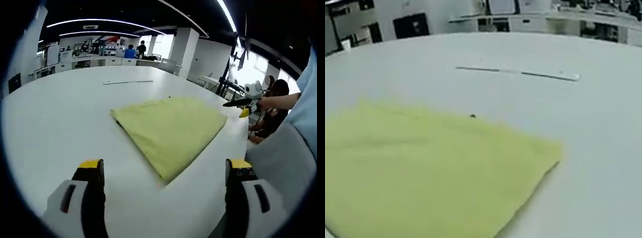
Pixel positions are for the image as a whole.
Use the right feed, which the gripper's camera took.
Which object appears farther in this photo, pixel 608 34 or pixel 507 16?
pixel 608 34

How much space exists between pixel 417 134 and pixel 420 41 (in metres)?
0.957

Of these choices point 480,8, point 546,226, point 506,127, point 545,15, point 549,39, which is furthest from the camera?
point 480,8

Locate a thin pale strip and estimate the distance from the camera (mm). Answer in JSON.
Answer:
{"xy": [516, 73], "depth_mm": 515}

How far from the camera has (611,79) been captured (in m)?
0.467

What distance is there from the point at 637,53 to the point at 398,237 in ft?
2.925

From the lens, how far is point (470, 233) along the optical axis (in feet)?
0.538

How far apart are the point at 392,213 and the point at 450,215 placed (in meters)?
0.050

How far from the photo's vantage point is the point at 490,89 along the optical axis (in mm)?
435

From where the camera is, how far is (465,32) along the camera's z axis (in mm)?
2985

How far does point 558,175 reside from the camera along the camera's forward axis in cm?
22.2

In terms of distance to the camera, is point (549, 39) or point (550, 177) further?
point (549, 39)

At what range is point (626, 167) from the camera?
224 millimetres

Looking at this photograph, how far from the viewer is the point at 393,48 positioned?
1.087 m

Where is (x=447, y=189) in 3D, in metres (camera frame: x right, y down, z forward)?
(-0.031, 0.061, 0.208)

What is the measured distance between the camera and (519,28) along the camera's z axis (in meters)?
2.254

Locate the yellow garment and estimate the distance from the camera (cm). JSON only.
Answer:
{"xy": [417, 186], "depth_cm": 21.3}

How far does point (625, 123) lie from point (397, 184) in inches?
11.64

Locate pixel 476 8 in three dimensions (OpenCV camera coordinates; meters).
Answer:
(-0.029, -1.195, 2.493)
